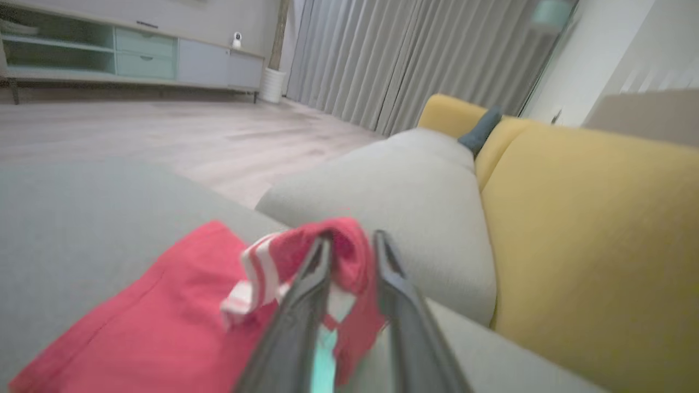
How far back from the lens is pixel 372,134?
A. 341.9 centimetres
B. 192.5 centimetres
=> A
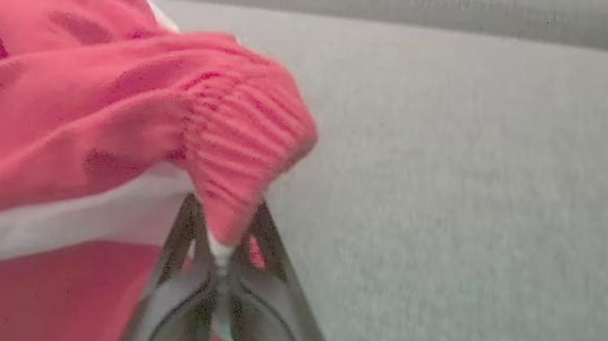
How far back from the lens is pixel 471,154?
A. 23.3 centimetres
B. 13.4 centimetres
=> A
